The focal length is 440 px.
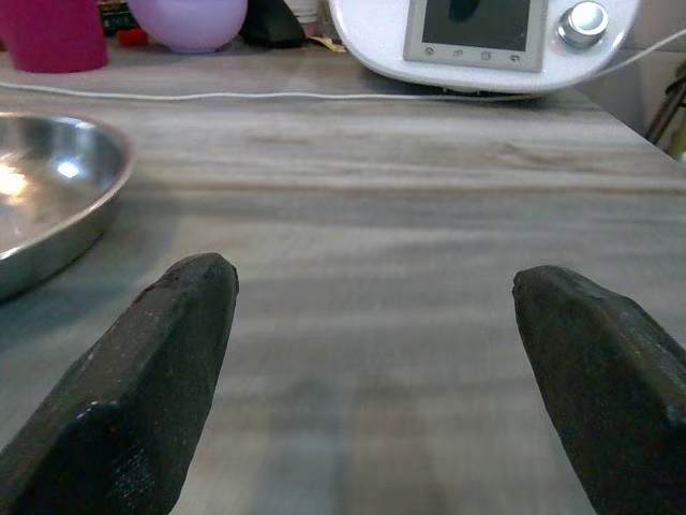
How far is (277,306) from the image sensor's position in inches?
6.53

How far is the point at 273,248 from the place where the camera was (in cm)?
19.6

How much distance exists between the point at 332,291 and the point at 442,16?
1.040 ft

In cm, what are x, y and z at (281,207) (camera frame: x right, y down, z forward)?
(-3.3, -2.3, 22.6)

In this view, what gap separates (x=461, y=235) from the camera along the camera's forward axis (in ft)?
0.696

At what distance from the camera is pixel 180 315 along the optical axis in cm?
7.1

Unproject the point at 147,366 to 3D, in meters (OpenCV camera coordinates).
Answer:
(-0.028, 0.016, 0.061)

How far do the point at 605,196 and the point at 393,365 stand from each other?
0.618ft

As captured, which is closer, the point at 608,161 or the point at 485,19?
the point at 608,161

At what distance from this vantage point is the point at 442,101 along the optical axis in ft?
1.307

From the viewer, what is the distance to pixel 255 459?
11.7 cm

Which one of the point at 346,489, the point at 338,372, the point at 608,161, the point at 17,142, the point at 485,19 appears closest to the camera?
the point at 346,489

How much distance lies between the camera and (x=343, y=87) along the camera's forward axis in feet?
1.367

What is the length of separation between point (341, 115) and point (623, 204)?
209mm

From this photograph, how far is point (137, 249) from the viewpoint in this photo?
0.623ft

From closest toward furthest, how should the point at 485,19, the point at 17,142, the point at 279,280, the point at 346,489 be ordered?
the point at 346,489
the point at 279,280
the point at 17,142
the point at 485,19

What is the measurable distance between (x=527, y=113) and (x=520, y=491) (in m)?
0.343

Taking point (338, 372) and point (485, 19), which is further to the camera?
point (485, 19)

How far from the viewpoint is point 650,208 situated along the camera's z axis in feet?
0.803

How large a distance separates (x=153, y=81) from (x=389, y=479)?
1.365ft

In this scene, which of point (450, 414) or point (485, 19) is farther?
point (485, 19)

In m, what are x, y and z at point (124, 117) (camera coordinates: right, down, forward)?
(-0.166, -0.101, 0.325)

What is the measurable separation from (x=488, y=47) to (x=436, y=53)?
44 millimetres
